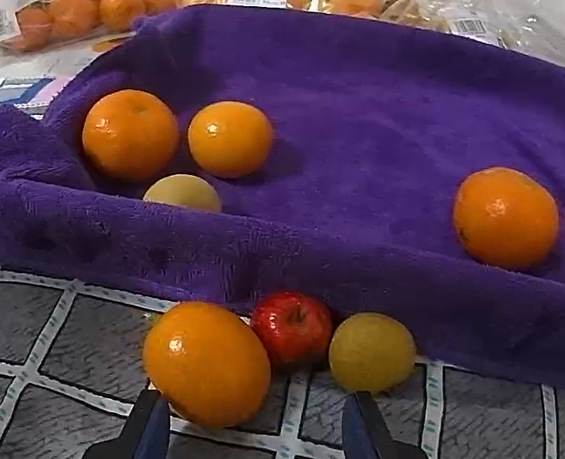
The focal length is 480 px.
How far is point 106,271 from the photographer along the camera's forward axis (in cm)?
15.6

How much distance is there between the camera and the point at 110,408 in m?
0.13

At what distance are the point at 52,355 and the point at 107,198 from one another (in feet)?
0.18

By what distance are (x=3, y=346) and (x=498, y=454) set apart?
0.537 feet

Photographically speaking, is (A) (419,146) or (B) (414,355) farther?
(A) (419,146)

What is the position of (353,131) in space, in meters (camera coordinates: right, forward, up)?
(0.036, 0.233, 0.049)

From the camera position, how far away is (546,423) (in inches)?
4.99

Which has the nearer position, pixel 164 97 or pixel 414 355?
pixel 414 355

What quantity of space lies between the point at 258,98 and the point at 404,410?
7.22 inches

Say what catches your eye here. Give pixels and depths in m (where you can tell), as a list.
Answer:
- yellow-green fruit (370, 353): 0.127 m
- purple towel (363, 96): 0.263 m
- small red fruit (291, 327): 0.132 m
- pale yellow fruit (182, 195)

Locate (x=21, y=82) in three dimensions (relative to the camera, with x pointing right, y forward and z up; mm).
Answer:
(-180, 287, 108)

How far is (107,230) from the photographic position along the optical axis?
0.468ft

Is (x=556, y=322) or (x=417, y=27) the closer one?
(x=556, y=322)

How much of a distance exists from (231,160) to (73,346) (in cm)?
9.3

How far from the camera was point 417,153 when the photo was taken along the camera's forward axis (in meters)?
0.22

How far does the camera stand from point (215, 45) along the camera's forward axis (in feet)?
0.92

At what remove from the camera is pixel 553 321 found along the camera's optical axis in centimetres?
12.3

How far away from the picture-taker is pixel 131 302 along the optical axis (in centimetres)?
15.5
